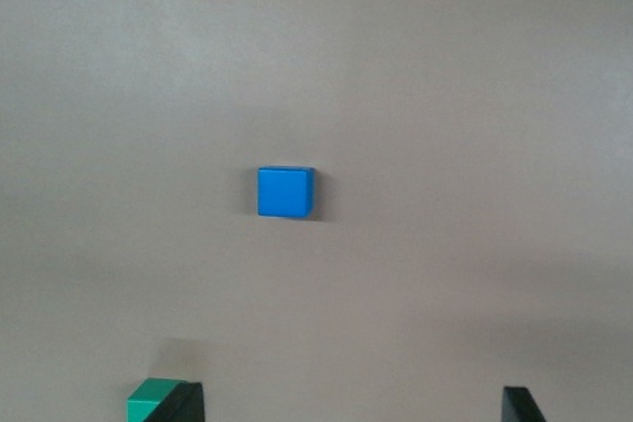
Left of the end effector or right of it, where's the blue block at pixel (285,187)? Left.
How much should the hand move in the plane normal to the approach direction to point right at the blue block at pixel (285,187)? Left: 9.3 cm; up: 4.7 cm.
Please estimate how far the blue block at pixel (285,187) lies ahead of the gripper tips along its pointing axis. ~35.6 cm.
